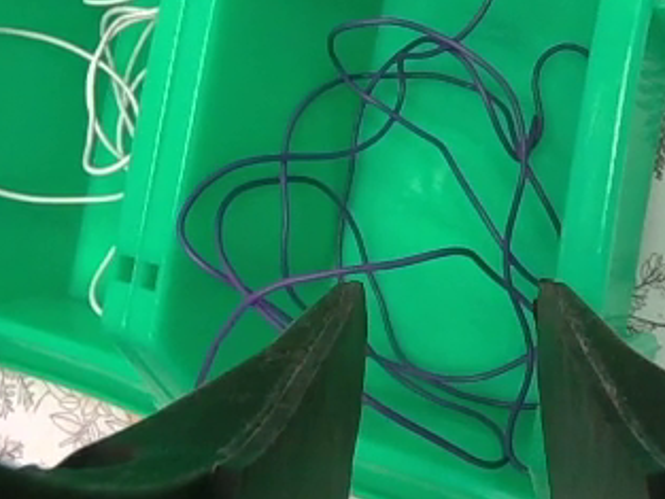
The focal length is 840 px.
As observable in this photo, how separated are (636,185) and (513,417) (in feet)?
0.243

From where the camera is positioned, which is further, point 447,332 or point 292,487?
point 447,332

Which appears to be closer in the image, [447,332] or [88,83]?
[447,332]

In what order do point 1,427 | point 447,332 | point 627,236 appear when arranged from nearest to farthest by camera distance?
point 627,236 < point 447,332 < point 1,427

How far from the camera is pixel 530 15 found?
0.816 feet

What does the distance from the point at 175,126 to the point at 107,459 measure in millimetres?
154

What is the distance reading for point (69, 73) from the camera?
323 millimetres

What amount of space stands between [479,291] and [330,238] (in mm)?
53

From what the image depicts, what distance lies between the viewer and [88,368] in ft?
0.947

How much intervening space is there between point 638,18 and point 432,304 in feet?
0.418

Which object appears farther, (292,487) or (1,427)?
(1,427)

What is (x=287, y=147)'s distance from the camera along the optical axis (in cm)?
24.1

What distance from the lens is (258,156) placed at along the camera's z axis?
0.236 m

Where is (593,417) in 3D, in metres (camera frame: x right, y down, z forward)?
(0.028, 0.018, 0.087)

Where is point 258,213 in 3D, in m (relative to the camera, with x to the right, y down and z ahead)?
(-0.020, -0.010, 0.242)

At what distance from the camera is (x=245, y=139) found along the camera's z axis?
232 millimetres

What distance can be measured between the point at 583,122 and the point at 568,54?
8.7 cm

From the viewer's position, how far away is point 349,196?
0.281 metres

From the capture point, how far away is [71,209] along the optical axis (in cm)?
33.9

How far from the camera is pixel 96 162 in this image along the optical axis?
33.8 cm

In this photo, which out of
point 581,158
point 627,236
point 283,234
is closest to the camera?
point 581,158

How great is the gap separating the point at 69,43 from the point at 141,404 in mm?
133

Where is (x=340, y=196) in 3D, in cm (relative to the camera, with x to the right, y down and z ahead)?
(0.3, -1.7, 27.4)
